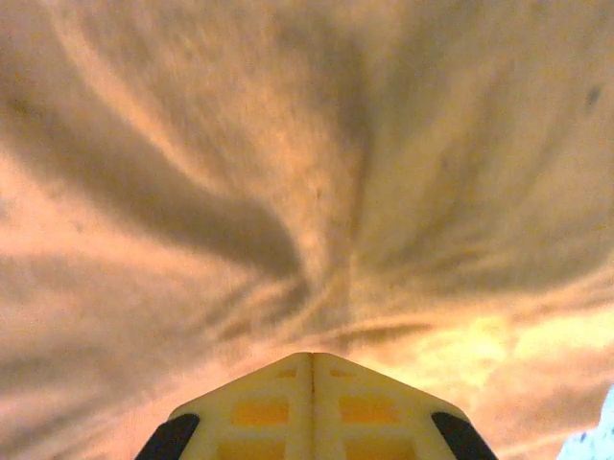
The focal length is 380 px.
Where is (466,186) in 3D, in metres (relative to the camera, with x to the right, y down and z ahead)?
(0.038, -0.012, 0.091)

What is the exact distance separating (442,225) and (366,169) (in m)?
0.025

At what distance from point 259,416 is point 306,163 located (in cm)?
5.6

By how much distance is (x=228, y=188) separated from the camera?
93mm

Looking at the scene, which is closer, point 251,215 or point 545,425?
point 251,215

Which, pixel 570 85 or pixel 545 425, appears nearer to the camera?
pixel 570 85

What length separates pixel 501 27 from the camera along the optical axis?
7.9cm

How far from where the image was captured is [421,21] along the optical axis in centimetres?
7.9

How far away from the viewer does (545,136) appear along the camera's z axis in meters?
0.086

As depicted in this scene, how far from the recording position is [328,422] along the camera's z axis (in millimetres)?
61

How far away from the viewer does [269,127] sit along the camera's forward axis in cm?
8.8

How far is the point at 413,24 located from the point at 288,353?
8.9cm

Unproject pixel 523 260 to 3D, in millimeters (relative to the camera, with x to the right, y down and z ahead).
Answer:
(56, 7, 97)

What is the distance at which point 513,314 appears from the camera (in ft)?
0.336

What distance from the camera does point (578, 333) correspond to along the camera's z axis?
0.104 meters

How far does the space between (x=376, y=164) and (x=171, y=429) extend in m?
0.068

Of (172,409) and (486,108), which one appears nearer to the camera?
(486,108)

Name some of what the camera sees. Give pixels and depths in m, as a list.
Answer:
- cloth (289, 192): 0.093 m
